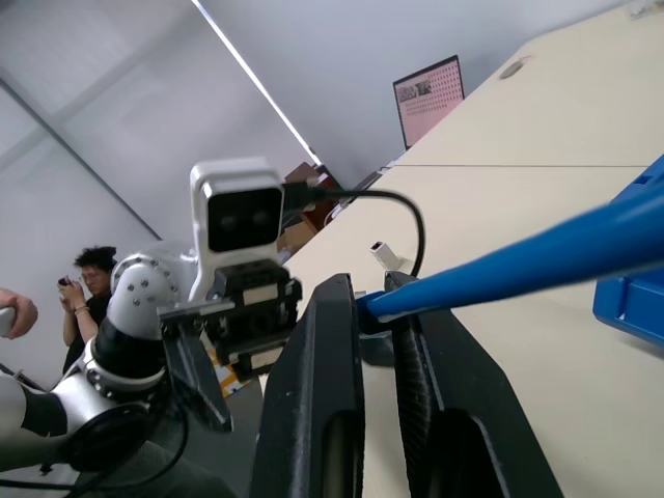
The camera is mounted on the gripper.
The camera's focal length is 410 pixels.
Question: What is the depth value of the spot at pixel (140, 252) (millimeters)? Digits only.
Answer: 301

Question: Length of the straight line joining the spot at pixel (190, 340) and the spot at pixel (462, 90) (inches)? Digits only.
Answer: 37.5

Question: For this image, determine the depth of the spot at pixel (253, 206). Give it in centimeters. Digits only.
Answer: 21.8

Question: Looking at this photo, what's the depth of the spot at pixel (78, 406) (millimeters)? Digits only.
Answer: 312

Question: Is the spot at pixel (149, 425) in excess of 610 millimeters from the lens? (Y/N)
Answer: N

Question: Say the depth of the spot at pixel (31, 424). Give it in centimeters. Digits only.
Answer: 28.2

